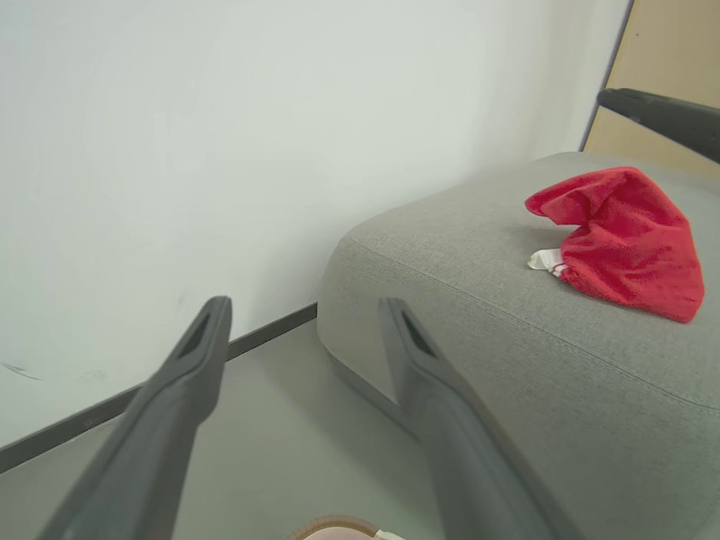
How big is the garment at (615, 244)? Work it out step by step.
Real size ≈ 15.5 cm
Edges: (600, 298), (637, 169)
Apparent size = √((637 − 600)² + (298 − 169)²) = 134 px
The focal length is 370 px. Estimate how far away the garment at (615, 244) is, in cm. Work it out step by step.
Distance from the camera = focal length × real size / apparent size = 370 × 15.5 / 134 = 42.8 cm
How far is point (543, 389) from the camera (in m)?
0.424
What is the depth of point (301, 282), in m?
0.927
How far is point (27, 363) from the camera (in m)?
0.592
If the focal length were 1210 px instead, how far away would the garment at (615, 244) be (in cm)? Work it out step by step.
Distance from the camera = focal length × real size / apparent size = 1210 × 15.5 / 134 = 140.0 cm
